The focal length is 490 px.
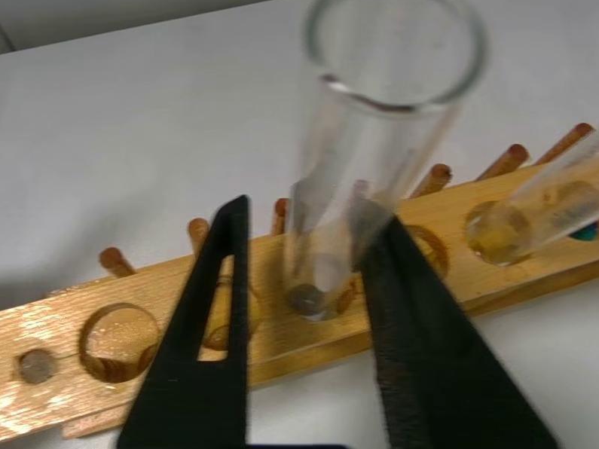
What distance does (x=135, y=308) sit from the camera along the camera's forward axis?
5.32 inches

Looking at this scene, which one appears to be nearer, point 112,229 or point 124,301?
point 124,301

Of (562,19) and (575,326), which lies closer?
(575,326)

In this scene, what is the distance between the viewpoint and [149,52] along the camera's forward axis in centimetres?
27.7

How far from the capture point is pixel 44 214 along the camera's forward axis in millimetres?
234

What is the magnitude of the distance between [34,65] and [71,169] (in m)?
0.07

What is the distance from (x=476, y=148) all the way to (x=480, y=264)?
0.438 ft

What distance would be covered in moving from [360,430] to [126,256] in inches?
5.23

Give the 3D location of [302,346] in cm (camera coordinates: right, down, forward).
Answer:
(0.1, 3.4, 13.6)

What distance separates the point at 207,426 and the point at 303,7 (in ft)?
0.92

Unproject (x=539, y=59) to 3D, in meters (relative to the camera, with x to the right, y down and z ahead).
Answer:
(0.139, -0.096, 0.296)

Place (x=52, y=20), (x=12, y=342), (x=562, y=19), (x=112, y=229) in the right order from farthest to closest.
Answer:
(x=562, y=19), (x=52, y=20), (x=112, y=229), (x=12, y=342)

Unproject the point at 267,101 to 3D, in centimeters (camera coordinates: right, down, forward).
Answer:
(-1.9, -6.8, 27.0)

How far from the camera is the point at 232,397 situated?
0.07 meters

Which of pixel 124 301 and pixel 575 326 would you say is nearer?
pixel 124 301

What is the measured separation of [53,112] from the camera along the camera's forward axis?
25.6 cm

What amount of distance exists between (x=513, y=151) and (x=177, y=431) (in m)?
0.15

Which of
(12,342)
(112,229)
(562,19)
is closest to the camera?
(12,342)

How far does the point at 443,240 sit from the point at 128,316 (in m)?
0.10

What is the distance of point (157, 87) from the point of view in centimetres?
26.8

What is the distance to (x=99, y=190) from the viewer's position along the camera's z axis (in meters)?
0.24

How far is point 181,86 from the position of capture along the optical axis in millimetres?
269

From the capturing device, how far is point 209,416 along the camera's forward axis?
7.1 cm
